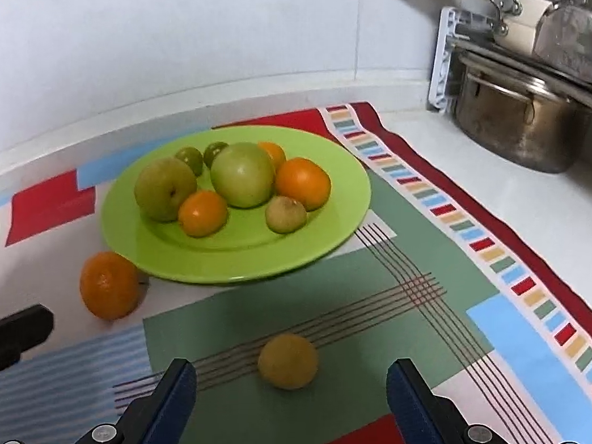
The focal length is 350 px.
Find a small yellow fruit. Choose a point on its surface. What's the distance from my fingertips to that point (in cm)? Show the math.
Where the fingertips would meet: at (294, 365), depth ≈ 12.9 cm
Small yellow fruit: at (288, 362), depth ≈ 15.9 cm
Ahead = object depth - fingertip depth = 15.9 - 12.9 = 3.0 cm
Right of the fingertips ≈ -0.3 cm
Down from the fingertips ≈ 0.7 cm
Straight-line distance = √(ahead² + right² + down²) = √(3.0² + (-0.3)² + 0.7²) = 3.1 cm
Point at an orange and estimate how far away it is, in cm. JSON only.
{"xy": [111, 284], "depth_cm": 18.3}
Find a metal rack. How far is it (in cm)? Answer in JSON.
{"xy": [561, 79], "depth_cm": 25.2}
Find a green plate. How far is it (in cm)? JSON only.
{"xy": [343, 197], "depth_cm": 26.4}
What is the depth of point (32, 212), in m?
0.283
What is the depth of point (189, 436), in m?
0.152
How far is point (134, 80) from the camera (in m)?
0.307
